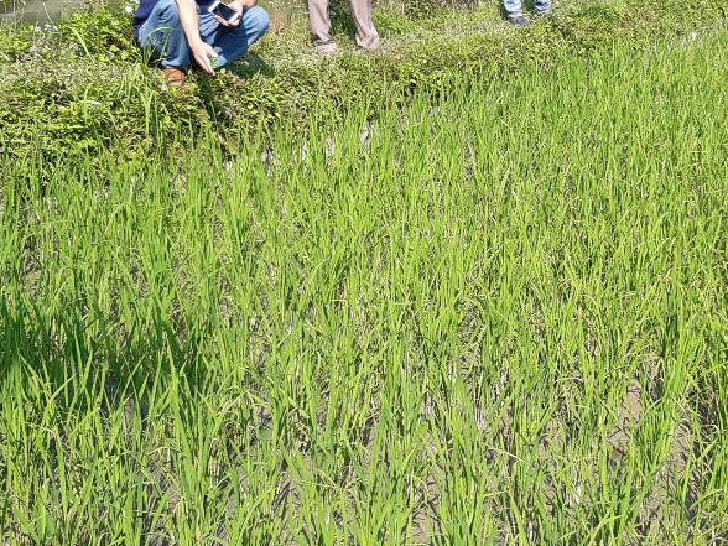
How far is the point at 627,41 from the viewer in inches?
237

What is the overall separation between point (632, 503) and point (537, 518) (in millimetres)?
163

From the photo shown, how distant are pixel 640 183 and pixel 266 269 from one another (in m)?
1.27

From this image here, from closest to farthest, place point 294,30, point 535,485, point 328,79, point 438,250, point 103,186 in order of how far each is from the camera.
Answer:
point 535,485, point 438,250, point 103,186, point 328,79, point 294,30

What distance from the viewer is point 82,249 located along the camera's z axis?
113 inches

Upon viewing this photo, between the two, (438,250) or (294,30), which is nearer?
(438,250)

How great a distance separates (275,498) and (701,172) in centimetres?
205

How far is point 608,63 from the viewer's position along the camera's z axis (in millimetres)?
5176

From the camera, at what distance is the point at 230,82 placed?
431cm

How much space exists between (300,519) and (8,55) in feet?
10.8

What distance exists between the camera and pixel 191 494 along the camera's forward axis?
183 cm

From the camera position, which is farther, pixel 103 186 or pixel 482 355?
pixel 103 186

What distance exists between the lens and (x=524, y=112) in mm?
4130

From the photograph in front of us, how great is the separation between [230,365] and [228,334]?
0.14 m

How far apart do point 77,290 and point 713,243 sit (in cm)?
166

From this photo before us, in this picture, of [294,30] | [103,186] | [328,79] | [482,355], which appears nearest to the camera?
[482,355]

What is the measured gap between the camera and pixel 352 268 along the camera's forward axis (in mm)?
2807

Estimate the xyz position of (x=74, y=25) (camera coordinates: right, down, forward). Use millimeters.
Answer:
(-1122, -977, 4456)

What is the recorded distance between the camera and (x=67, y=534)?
69.9 inches

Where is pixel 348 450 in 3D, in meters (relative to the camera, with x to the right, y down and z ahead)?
(-0.03, 0.33, 2.09)

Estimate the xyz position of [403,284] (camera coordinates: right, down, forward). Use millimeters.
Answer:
(98, 27, 2673)

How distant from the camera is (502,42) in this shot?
5.53 m
